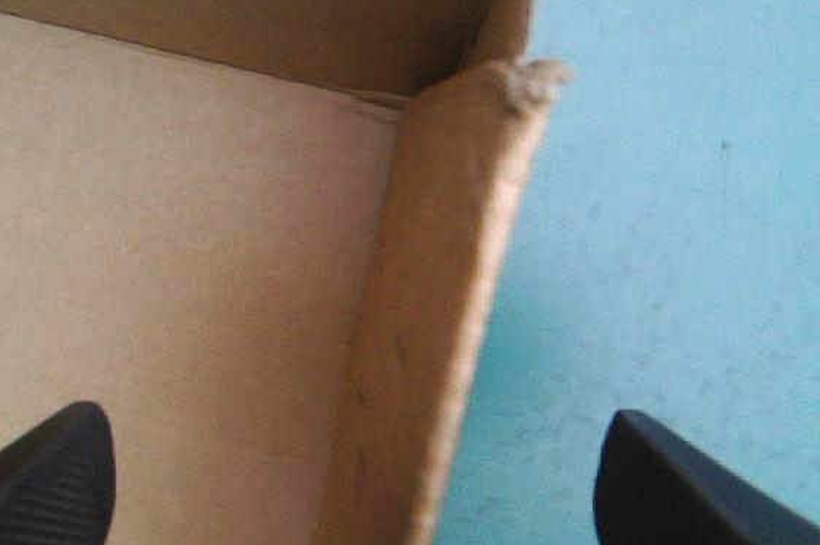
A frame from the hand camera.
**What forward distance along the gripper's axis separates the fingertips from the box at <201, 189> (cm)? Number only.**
7.2

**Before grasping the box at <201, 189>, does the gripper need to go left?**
yes

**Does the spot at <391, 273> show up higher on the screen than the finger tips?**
yes

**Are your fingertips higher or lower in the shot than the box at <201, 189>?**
lower

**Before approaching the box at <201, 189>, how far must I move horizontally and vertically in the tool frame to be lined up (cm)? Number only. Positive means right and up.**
-3.8, 2.8

